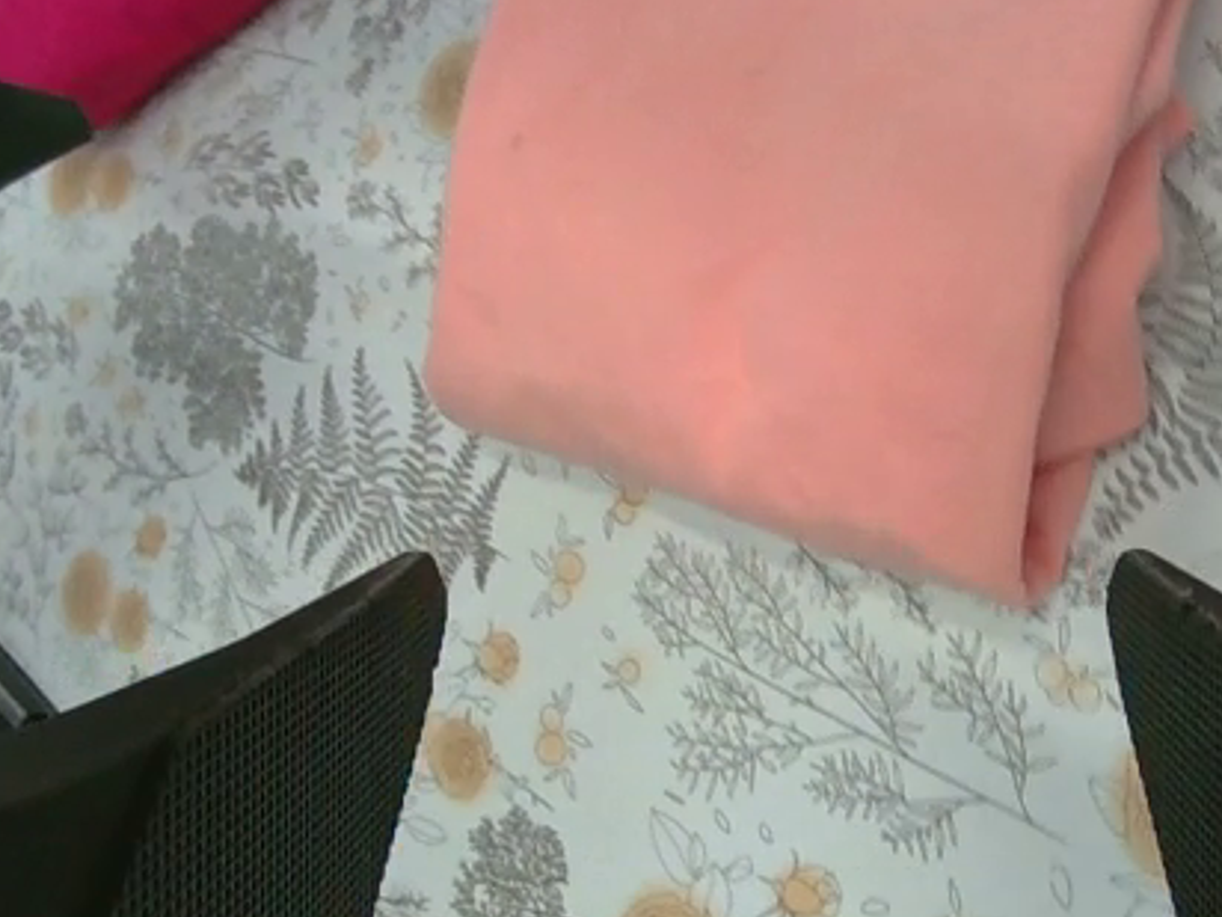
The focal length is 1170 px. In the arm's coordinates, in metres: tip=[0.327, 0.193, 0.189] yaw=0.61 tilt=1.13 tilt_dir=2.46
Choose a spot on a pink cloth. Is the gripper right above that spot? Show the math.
Pink cloth: pixel (820, 120)
Going straight down, the gripper lands at: (1134, 612)
Error right in the image ≈ -0.066 m
Error up in the image ≈ 0.131 m
Image right, in the arm's axes = (cos(yaw), sin(yaw)) = (cos(0.61), sin(0.61)) = (0.820, 0.573)
Image up, in the arm's axes = (-sin(yaw), cos(yaw)) = (-0.573, 0.820)
Move = error right × image right + error up × image up = -0.066 × (0.820, 0.573) + 0.131 × (-0.573, 0.820) = (-0.129, 0.070) m
New position = tip + move = (0.327, 0.193) + (-0.129, 0.070) = (0.198, 0.263) m
Distance to move = √((-0.129)² + 0.070²) = 0.147 m
Lined up (within 0.02 m)? 0.147 ≥ 0.02, so no
